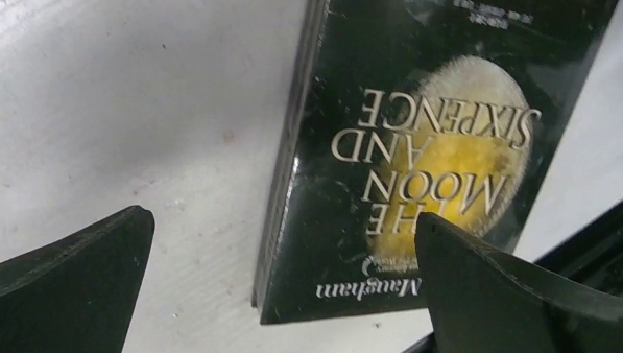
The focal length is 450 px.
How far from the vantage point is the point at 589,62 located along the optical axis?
0.221 m

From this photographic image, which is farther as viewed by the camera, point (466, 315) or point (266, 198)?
point (266, 198)

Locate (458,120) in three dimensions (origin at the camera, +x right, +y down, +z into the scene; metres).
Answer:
(0.067, -0.025, 0.206)

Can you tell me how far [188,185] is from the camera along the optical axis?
0.190 metres

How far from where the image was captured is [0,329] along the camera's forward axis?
0.074 m

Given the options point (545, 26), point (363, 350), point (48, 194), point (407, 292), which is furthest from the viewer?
point (363, 350)

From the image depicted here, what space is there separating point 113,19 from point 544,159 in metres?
0.215

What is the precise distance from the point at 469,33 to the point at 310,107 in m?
0.074

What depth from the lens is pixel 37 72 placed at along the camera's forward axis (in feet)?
0.496

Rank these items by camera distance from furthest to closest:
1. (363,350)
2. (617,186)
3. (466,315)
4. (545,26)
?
(617,186) > (363,350) > (545,26) > (466,315)

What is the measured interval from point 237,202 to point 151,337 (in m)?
0.082

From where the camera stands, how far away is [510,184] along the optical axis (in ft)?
0.782

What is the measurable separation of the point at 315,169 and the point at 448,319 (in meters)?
0.089

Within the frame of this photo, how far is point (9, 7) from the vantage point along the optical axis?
140mm

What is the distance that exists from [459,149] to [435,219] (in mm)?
92

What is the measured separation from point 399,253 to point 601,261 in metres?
0.194

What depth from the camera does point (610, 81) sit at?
260 mm

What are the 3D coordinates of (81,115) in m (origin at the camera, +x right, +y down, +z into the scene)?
(-0.085, -0.022, 0.163)

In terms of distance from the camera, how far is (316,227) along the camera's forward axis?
0.203 m

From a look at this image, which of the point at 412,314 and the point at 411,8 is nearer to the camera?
the point at 411,8

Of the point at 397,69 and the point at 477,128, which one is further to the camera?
the point at 477,128

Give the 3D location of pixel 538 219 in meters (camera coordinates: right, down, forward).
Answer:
(0.144, 0.027, 0.291)

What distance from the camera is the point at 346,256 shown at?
0.216 metres
